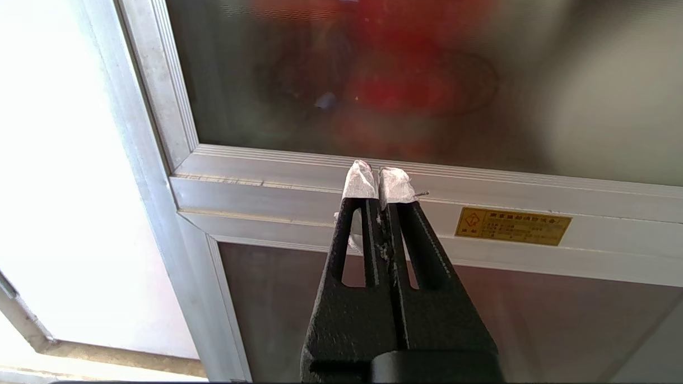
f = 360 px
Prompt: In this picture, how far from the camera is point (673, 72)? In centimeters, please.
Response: 25.9 centimeters

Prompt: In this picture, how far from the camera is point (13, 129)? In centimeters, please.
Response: 58.3 centimeters

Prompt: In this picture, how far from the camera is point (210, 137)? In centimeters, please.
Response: 31.9 centimeters

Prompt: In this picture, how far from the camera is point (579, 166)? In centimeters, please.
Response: 30.4 centimeters

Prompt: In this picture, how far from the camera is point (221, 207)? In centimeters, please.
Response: 33.9 centimeters

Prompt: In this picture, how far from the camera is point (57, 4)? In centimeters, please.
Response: 45.8 centimeters

